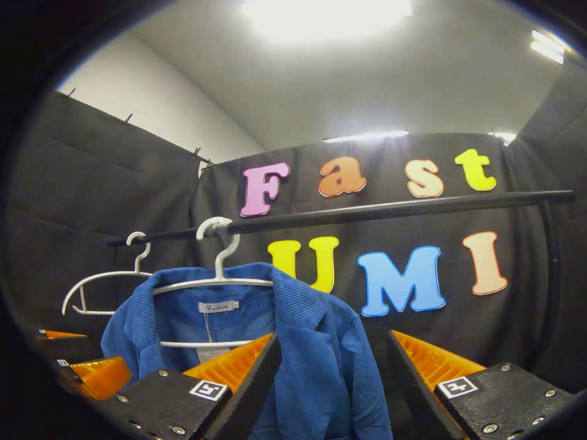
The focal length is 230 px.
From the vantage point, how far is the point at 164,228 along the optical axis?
3.220ft

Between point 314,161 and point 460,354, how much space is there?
1215 millimetres

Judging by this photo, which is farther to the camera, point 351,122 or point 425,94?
point 351,122

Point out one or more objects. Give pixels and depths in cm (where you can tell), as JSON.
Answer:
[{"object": "jacket", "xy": [312, 368], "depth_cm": 21.6}, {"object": "empty hanger", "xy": [97, 285]}]

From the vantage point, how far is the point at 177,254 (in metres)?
1.002

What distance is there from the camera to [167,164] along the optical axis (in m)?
1.086

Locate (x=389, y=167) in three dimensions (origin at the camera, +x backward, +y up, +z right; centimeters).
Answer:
(-93.9, 28.5, 43.6)

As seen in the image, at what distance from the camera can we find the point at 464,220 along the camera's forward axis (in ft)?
2.389

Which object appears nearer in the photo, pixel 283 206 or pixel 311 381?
pixel 311 381

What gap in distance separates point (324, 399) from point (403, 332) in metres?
0.653

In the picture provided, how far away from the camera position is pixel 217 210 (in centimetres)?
111.9

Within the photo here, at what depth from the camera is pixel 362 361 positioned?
0.808 ft

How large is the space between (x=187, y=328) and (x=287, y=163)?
40.00 inches

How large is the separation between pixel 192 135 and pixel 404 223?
1763 millimetres

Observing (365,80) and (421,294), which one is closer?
(421,294)

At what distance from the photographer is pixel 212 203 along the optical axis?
1149 millimetres

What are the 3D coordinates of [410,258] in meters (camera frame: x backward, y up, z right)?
(-0.766, -0.171, 0.455)

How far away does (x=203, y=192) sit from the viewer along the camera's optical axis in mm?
1205
